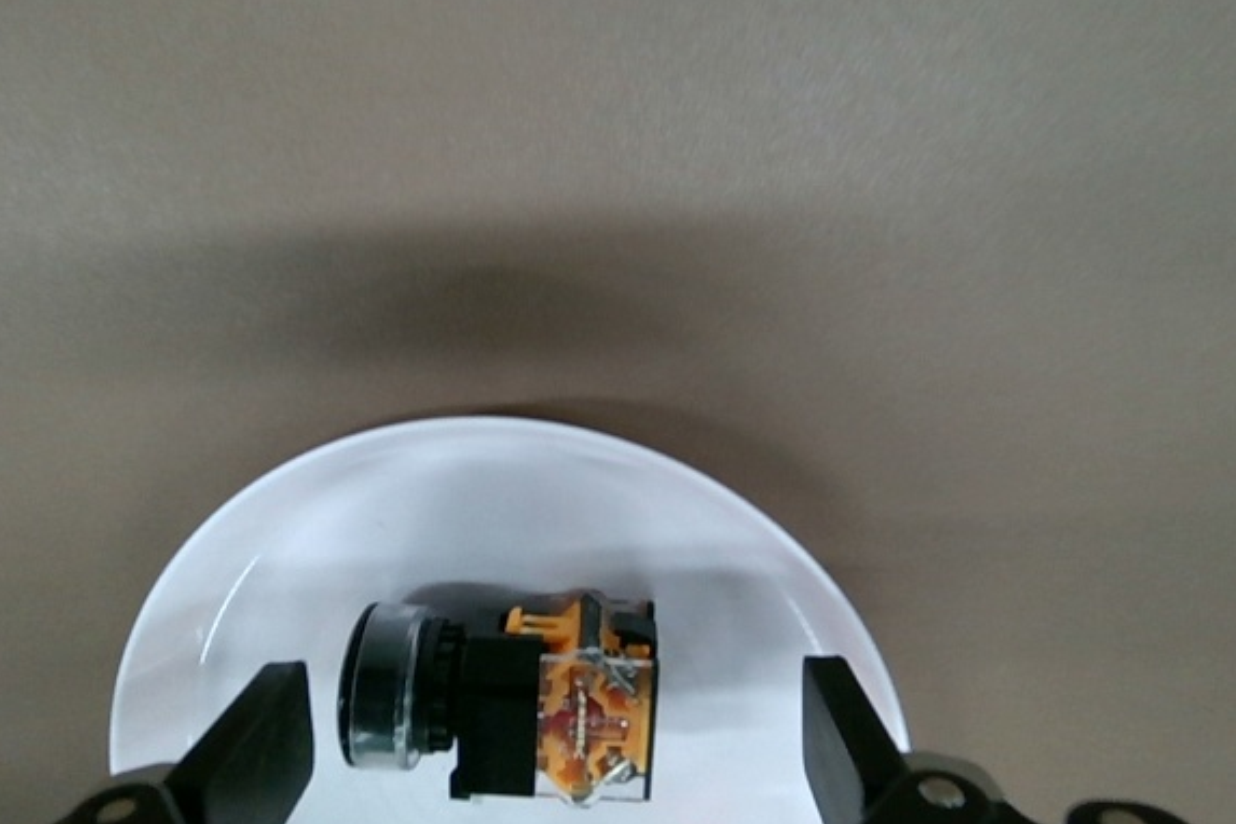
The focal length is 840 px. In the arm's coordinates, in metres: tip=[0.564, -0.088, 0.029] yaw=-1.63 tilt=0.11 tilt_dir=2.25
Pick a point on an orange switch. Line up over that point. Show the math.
Orange switch: pixel (501, 702)
Going straight down, the gripper lands at: (573, 601)
Offset right in the image ≈ -0.013 m
Offset up in the image ≈ -0.013 m
Image right, in the arm's axes = (cos(yaw), sin(yaw)) = (cos(-1.63), sin(-1.63)) = (-0.059, -0.998)
Image up, in the arm's axes = (-sin(yaw), cos(yaw)) = (0.998, -0.059)
Move = offset right × image right + offset up × image up = -0.013 × (-0.059, -0.998) + (-0.013) × (0.998, -0.059) = (-0.012, 0.014) m
New position = tip + move = (0.564, -0.088) + (-0.012, 0.014) = (0.552, -0.074) m
Distance to move = √((-0.012)² + 0.014²) = 0.018 m
Already lined up (within 0.02 m)? 0.018 < 0.02, so yes
